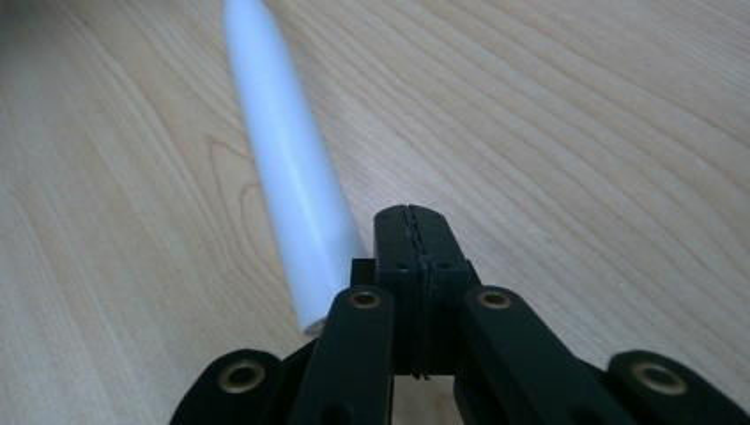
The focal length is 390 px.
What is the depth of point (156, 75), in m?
0.18
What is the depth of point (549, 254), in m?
0.12
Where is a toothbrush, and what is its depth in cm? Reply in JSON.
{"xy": [290, 167], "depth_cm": 13.1}
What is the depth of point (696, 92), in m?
0.14
